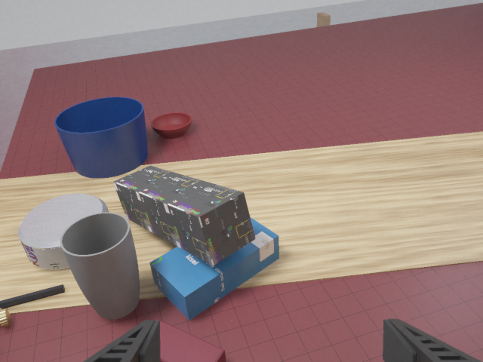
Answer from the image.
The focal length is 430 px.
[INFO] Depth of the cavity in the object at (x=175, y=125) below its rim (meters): 0.015 m
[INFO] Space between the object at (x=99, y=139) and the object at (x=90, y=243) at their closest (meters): 0.182 m
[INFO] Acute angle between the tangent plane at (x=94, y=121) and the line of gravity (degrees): 5 deg
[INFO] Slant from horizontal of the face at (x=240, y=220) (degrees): 75 deg
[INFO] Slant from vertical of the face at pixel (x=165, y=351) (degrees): 90 deg
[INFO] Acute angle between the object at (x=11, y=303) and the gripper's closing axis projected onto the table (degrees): 18 deg
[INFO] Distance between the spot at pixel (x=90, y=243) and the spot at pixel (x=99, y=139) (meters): 0.187 m
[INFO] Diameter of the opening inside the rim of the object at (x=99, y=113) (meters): 0.107 m
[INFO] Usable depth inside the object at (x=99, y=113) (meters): 0.062 m
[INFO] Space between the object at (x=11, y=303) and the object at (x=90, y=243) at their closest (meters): 0.033 m
